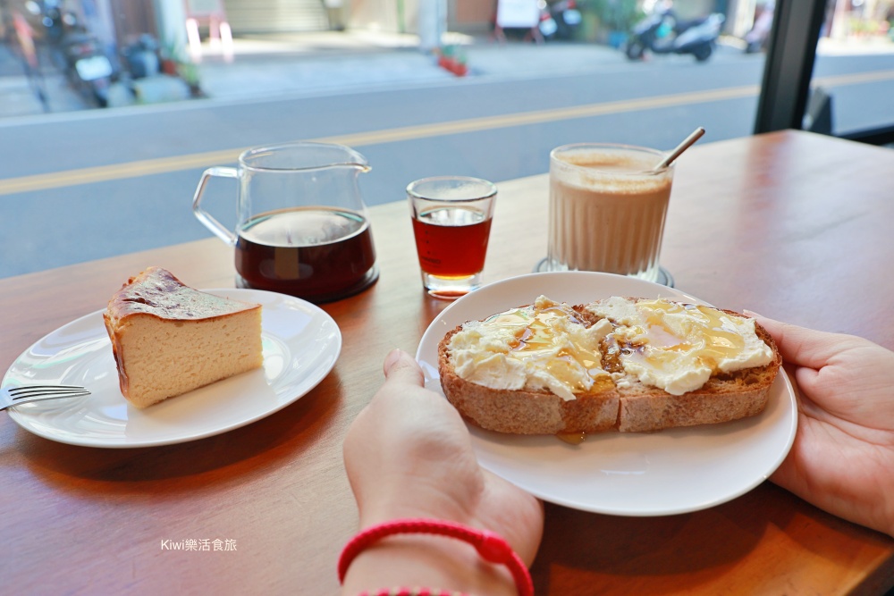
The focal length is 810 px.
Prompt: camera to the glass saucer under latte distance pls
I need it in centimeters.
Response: 61.2 centimetres

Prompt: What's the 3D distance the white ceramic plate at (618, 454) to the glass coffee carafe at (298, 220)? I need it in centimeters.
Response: 28.5 centimetres

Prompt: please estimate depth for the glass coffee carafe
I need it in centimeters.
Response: 56.6 centimetres

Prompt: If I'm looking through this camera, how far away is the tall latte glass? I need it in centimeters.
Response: 56.6 centimetres

